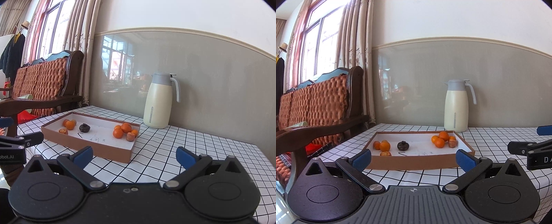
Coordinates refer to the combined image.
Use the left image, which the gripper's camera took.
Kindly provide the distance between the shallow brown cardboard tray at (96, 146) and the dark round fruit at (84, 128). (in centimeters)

Around 16.7 centimetres.

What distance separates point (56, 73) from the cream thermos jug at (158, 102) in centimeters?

Around 76.8 centimetres.

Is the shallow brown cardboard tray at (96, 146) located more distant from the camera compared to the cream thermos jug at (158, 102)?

No.

